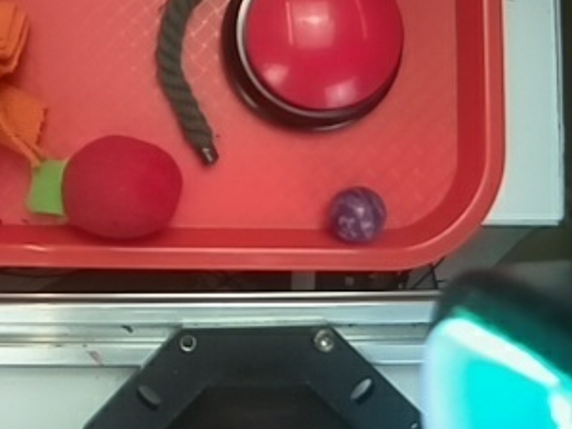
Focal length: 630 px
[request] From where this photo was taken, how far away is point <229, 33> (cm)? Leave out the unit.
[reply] 29.1
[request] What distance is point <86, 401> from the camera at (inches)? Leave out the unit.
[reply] 11.6
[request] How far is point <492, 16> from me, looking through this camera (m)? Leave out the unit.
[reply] 0.314
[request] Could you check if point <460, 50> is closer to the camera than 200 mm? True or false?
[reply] false
